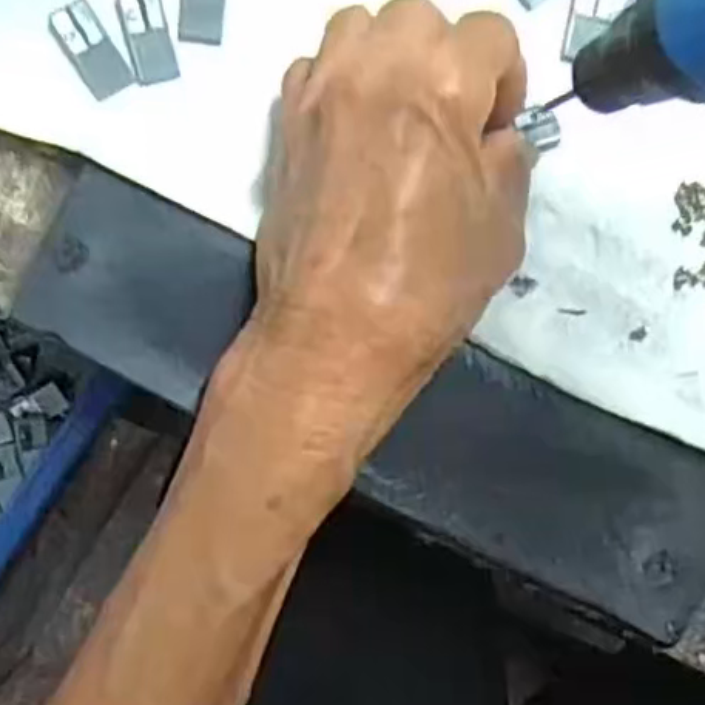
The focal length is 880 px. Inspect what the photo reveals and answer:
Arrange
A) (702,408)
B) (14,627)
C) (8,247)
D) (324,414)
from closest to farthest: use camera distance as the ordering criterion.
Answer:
(324,414) < (8,247) < (702,408) < (14,627)

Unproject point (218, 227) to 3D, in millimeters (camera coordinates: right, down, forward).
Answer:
(-38, -35, 246)

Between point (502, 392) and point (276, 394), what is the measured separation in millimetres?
78

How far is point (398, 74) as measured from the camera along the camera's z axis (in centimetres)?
20.5

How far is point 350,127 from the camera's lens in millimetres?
208

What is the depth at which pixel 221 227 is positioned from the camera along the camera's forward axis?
9.70 inches

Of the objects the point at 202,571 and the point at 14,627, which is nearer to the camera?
the point at 202,571

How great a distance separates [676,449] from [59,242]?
7.38 inches

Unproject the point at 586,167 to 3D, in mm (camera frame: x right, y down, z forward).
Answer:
(73, -58, 285)

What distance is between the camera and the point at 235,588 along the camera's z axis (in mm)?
205

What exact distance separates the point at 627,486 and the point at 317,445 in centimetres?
10.5

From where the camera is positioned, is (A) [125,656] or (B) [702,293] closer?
(A) [125,656]

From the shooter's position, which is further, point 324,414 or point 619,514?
point 619,514

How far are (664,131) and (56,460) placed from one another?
0.836ft

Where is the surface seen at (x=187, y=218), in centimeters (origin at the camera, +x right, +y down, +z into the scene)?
(-4.6, -3.8, 24.5)

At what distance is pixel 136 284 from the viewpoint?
0.784ft

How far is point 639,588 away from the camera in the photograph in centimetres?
25.6

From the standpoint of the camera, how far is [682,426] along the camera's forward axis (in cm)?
27.4

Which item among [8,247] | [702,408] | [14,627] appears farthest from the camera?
[14,627]

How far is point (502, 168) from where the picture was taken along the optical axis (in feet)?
0.80

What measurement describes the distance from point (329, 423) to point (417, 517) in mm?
57

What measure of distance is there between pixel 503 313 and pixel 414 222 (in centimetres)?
6.9

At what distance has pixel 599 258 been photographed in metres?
0.28
